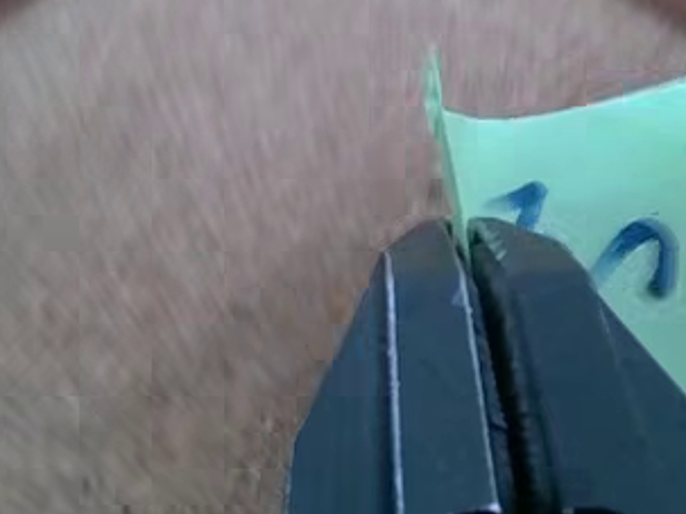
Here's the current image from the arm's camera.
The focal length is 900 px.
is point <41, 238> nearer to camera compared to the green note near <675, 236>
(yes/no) no
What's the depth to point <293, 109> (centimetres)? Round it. It's about 17 centimetres away.
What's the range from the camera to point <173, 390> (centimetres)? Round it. 14 centimetres or so.
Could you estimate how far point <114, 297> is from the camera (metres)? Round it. Estimated at 0.15 metres.
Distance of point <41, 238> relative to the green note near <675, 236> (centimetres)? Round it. About 11 centimetres, straight-line.
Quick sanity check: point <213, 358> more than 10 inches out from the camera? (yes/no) no
